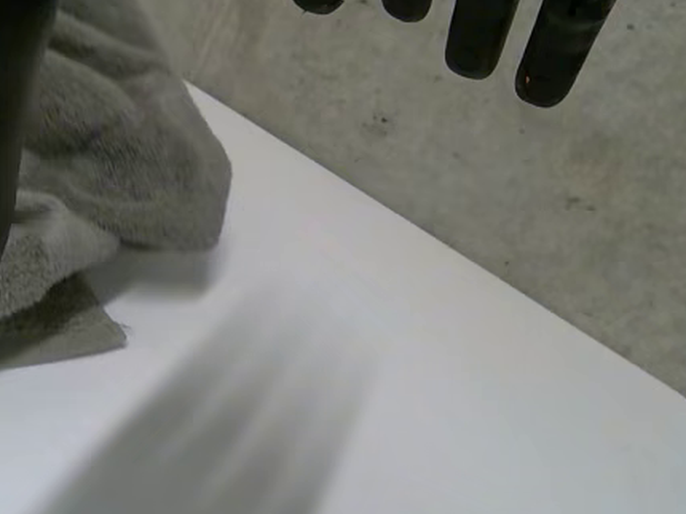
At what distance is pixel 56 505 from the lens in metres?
0.241

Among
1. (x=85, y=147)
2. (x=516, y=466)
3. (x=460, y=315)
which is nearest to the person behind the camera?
(x=85, y=147)

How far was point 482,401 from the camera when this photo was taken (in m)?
0.461

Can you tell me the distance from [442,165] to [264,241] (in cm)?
24.0

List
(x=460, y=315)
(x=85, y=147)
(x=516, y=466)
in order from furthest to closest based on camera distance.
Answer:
(x=460, y=315) → (x=516, y=466) → (x=85, y=147)

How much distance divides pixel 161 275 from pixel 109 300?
0.049 meters

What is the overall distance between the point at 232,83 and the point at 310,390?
16.45 inches

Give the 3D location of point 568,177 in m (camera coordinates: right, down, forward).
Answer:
(0.217, -0.077, 0.623)

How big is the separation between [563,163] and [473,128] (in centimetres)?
9.2

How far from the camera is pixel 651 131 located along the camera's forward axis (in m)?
0.589

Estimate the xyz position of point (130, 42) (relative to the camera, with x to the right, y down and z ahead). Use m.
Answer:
(-0.114, -0.115, 0.324)

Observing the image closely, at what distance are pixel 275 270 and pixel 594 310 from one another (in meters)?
0.365

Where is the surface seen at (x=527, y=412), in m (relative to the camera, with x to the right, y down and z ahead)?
(0.134, 0.114, 0.478)

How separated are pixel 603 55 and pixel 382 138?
218 mm

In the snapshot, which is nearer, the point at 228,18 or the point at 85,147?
the point at 85,147

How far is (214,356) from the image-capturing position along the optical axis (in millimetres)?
358

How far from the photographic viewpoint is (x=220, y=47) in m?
0.667

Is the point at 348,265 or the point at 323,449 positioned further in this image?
the point at 348,265

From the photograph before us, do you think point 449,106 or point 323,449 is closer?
point 323,449

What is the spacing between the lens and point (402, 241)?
62.8cm

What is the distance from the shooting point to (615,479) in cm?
46.5

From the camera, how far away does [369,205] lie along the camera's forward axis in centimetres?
66.0

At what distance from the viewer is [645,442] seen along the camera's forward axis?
1.770 feet
